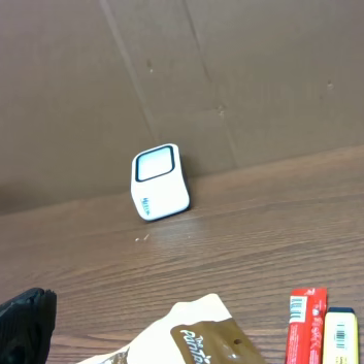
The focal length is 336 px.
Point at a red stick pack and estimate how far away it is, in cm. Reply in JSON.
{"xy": [305, 328], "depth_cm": 27.9}
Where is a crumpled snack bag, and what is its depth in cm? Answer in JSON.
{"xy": [199, 345], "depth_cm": 28.4}
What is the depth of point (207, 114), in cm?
61.5
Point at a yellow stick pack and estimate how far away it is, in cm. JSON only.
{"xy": [339, 340], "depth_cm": 25.6}
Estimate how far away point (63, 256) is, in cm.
55.4
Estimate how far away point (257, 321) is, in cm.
31.5
